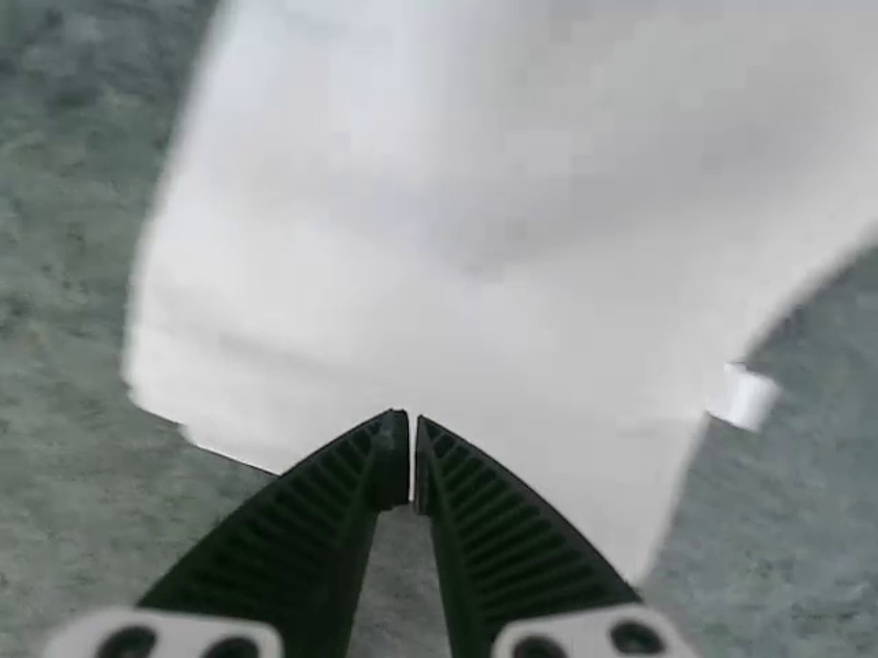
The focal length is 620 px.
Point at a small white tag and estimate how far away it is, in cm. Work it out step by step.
Pixel: (741, 395)
Edges: (733, 425), (756, 373)
Span in pixels = sqrt((756 - 733)**2 + (425 - 373)**2) = 57 px
Real span ~ 1.8 cm
Distance = focal length * real span / span in pixels = 620 * 1.8 / 57 = 19.6 cm
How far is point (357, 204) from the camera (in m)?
0.16
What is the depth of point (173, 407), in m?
0.19
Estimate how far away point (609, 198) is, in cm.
16.0
